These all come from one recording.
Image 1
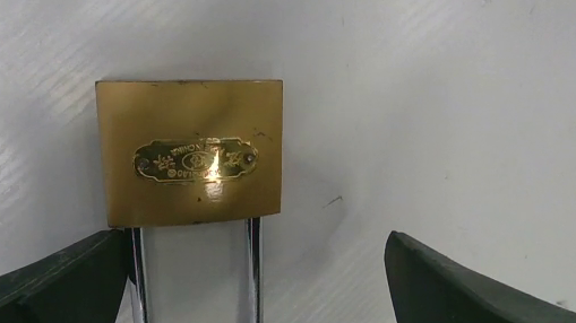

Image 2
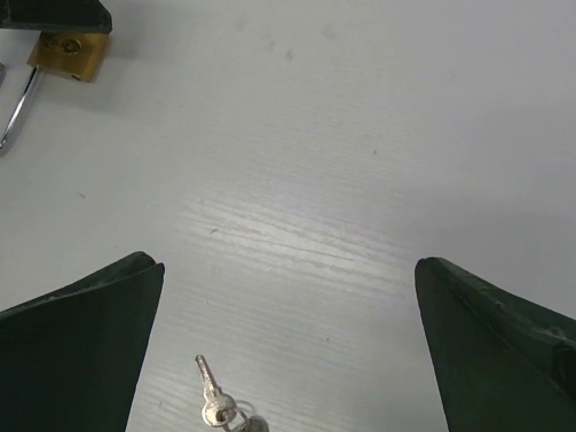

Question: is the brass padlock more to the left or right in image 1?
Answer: Left.

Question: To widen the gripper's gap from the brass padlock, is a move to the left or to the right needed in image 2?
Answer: Right.

